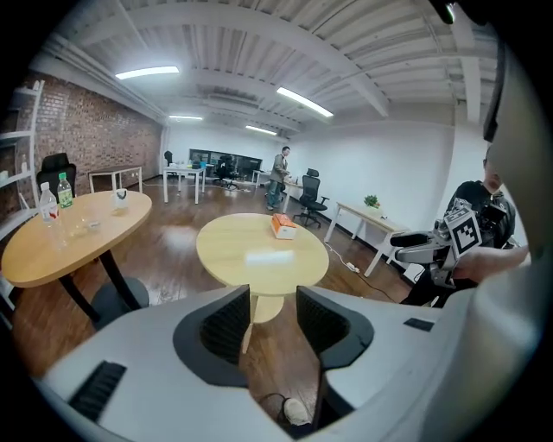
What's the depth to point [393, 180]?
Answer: About 73.7in.
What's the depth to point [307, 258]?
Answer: About 20.1in.
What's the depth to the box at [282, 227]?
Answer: About 23.1in.
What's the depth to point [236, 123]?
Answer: About 182.6in.
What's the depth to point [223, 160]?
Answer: About 180.0in.
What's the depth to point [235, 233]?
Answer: About 22.5in.
